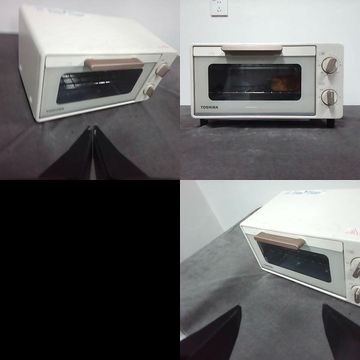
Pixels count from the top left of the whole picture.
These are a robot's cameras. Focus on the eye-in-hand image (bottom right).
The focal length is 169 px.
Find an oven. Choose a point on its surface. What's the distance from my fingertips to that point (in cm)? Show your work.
Where the fingertips would meet: pixel (282, 310), depth ≈ 12.3 cm
Oven: pixel (326, 217), depth ≈ 35.8 cm
Ahead = object depth - fingertip depth = 35.8 - 12.3 = 23.5 cm
Right of the fingertips ≈ 9.5 cm
Down from the fingertips ≈ -14.0 cm
Total distance = √(ahead² + right² + down²) = √(23.5² + 9.5² + (-14.0)²) = 29.0 cm
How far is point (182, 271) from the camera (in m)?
0.761
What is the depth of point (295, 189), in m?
0.822
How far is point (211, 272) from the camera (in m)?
0.694
